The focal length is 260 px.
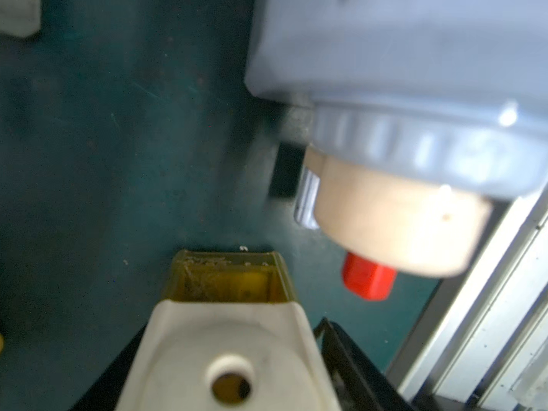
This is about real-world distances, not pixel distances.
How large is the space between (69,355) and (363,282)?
14.1cm

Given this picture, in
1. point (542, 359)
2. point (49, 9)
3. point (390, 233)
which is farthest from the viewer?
point (542, 359)

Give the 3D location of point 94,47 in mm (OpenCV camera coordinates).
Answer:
(-64, -53, 81)

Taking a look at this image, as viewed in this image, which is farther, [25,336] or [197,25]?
[25,336]

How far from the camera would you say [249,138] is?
0.10 m

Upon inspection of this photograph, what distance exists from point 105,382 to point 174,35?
3.97 inches

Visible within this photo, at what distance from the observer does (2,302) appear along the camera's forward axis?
102mm

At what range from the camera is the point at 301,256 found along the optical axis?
0.12m

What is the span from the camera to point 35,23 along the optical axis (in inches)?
2.77

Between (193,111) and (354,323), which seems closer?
(193,111)

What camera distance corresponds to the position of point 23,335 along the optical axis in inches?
4.25

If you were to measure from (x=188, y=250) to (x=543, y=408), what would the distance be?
0.679ft

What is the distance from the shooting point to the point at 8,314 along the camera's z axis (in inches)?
4.09

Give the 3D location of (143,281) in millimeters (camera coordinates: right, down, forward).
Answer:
(-59, 32, 110)

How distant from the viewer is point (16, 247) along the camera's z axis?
0.10 metres

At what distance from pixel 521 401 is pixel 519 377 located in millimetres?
13

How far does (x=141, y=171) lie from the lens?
0.316ft
